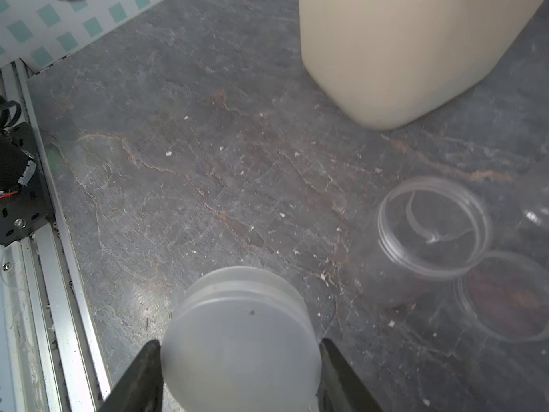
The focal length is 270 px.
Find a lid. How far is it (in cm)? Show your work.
Position in the image: (510, 299)
Edge pixels: (481, 328), (546, 271)
Size in pixels = sqrt((546 - 481)^2 + (328 - 271)^2) = 86 px
Physical size ≈ 7.4 cm
Depth = focal length * physical size / size in pixels = 270 * 7.4 / 86 = 23.2 cm
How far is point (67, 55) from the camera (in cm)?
55.3
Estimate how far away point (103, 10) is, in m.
0.56
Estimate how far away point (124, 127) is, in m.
0.40
